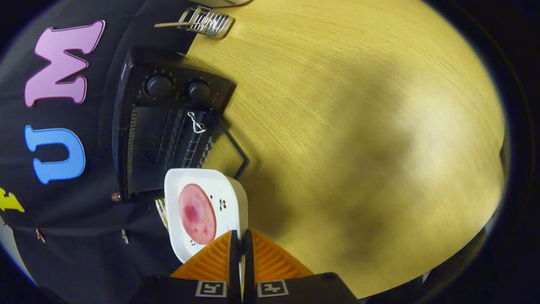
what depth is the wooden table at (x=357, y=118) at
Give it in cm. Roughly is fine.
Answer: 19 centimeters
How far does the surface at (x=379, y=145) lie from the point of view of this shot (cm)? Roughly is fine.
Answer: 18 centimeters
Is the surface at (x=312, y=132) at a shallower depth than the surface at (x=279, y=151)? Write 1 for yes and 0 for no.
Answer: 1
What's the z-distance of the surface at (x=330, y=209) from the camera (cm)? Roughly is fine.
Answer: 22 centimeters
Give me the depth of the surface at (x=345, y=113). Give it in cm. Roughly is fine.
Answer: 20 centimeters
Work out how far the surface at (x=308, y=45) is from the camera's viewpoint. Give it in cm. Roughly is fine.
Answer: 22 centimeters
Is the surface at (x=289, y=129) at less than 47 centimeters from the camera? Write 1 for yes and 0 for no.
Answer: 1
